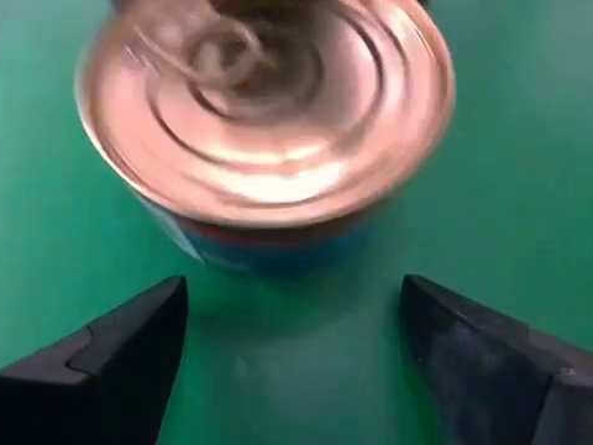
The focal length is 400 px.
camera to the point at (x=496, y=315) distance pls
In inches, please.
3.2 in
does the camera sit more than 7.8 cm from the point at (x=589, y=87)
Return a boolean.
true
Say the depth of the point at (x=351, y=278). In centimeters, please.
11.9 cm
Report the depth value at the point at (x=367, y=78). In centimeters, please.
9.1 cm
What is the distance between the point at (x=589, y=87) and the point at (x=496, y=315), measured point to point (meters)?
0.120 m
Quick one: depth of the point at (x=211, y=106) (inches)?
3.4 in
